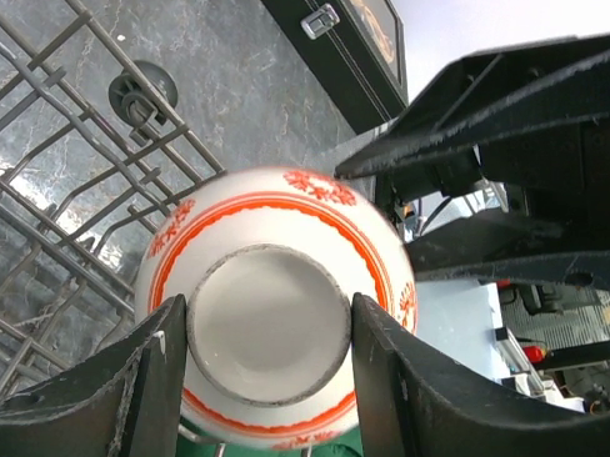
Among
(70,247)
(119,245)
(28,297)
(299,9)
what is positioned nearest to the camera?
(28,297)

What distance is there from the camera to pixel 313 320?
14.4cm

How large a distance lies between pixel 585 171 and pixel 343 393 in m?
0.131

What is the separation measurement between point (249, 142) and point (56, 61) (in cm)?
19.0

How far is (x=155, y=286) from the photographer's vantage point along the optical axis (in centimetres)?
15.7

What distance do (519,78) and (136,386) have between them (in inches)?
7.16

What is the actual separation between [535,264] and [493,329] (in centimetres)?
89.7

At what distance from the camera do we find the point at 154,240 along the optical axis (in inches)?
6.70

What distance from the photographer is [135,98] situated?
0.720ft

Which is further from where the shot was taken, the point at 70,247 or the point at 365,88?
the point at 365,88

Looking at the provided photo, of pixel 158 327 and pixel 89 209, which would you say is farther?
pixel 89 209

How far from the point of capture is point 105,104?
1.037 feet

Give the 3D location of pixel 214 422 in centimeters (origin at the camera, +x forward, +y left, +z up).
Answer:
(15.8, 3.0, -6.4)

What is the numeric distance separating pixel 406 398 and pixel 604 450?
49 mm

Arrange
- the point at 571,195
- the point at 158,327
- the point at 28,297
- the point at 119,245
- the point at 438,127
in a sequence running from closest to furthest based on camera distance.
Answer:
the point at 158,327 → the point at 438,127 → the point at 571,195 → the point at 28,297 → the point at 119,245

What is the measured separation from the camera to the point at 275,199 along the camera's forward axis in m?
0.161

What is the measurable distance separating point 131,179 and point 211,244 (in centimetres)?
9.3

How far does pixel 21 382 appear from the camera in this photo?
0.212 m

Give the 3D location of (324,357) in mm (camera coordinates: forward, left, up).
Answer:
(143, -6, -38)

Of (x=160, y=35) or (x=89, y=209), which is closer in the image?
(x=89, y=209)

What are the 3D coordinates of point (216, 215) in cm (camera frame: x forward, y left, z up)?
(16.0, 2.9, 0.4)

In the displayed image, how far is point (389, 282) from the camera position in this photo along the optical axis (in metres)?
0.167

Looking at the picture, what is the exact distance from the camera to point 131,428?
8.7 centimetres
